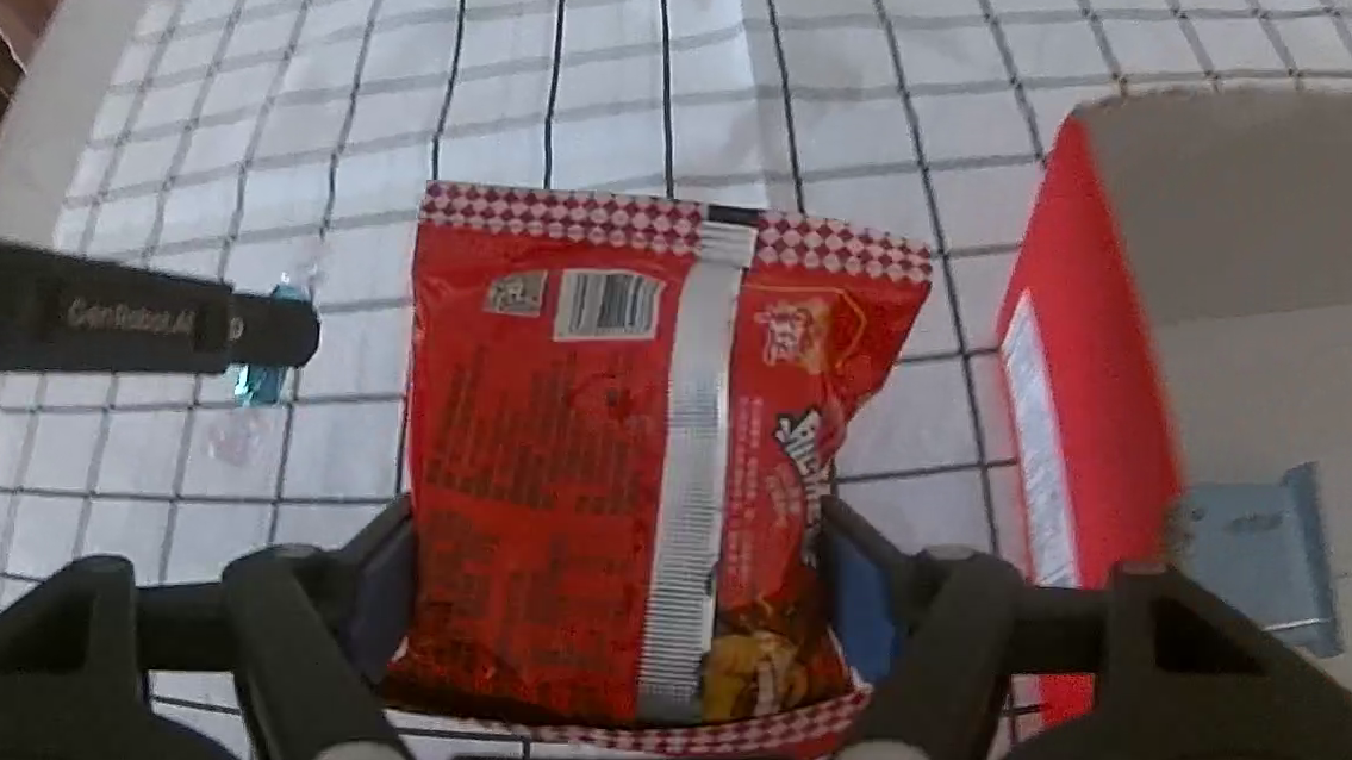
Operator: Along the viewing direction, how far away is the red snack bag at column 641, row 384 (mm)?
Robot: 133 mm or so.
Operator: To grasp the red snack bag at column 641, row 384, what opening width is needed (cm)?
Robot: It measures about 6.4 cm.
